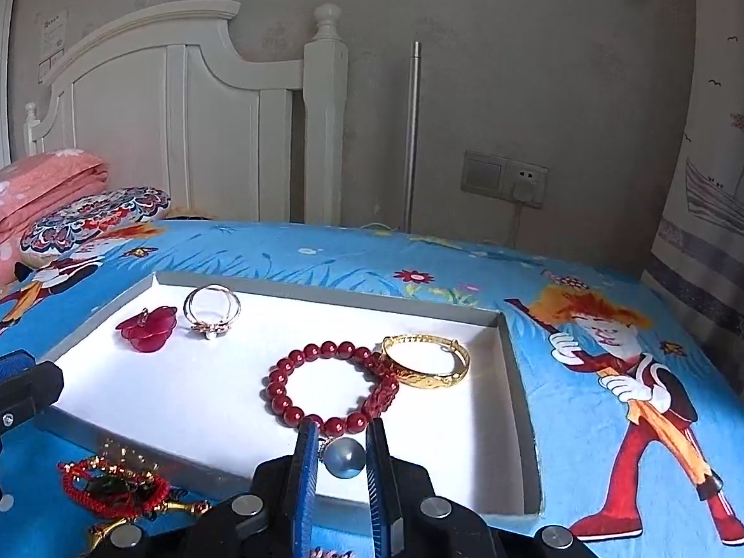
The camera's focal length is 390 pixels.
Q: Does the grey tray located at 517,399 appear somewhere other than right of the photo's centre?
[A] yes [B] no
A: [B] no
Q: The grey tray located at 517,399 should sit in the middle of the final image. Adding canvas is not allowed, only trimming: which side, left or right?
[A] left [B] right
A: [A] left
